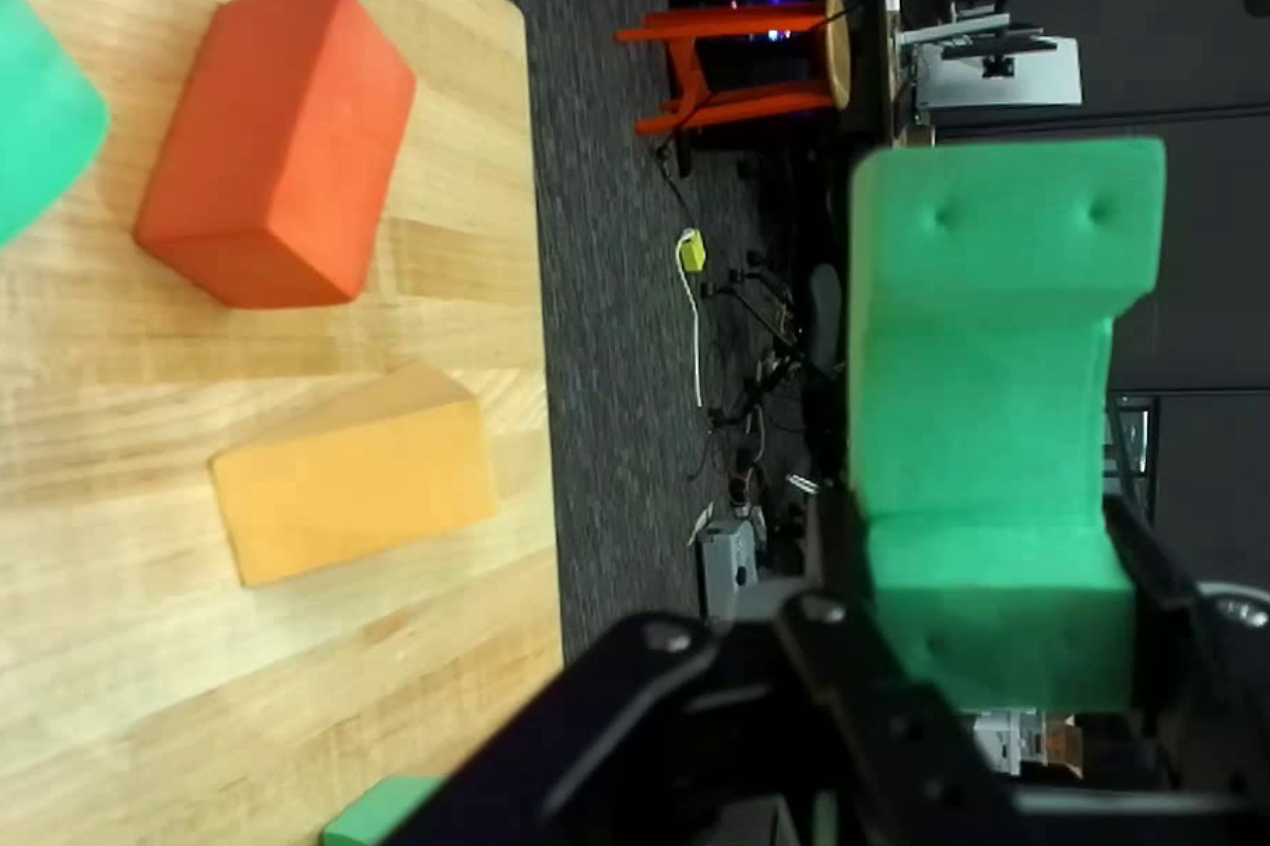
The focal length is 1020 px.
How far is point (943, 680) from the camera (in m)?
0.145
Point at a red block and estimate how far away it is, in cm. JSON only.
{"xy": [278, 154], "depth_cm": 23.7}
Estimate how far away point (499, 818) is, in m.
0.089
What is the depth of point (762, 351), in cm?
470.0
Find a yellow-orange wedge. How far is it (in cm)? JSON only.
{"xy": [354, 478], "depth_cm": 27.9}
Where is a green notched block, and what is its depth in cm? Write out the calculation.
Pixel: (985, 405)
Edges: (999, 710), (1008, 144)
Size in pixels = √((1008 - 999)² + (710 - 144)²) = 566 px
Physical size ≈ 7.9 cm
Distance = focal length × physical size / size in pixels = 1020 × 7.9 / 566 = 14.2 cm
